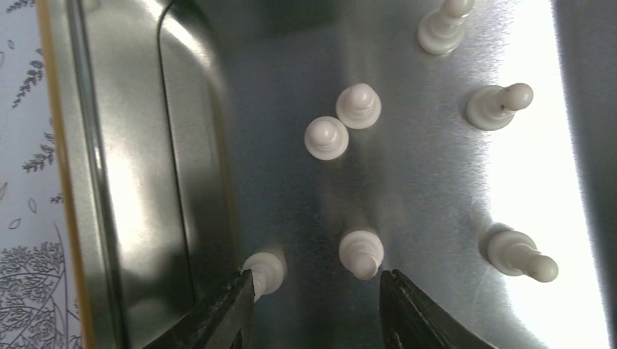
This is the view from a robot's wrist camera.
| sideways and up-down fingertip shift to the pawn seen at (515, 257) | 65 mm right and 3 mm up |
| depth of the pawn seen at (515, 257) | 102 mm |
